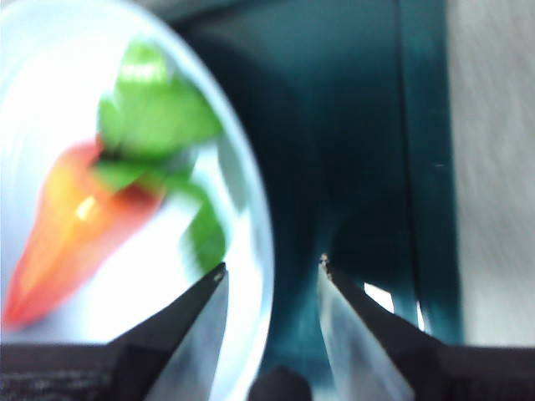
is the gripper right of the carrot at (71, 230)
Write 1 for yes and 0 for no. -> 1
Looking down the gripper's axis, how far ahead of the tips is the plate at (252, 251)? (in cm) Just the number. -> 2.5
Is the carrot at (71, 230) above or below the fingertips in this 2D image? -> above
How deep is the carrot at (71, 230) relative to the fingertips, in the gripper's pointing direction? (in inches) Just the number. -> 0.8
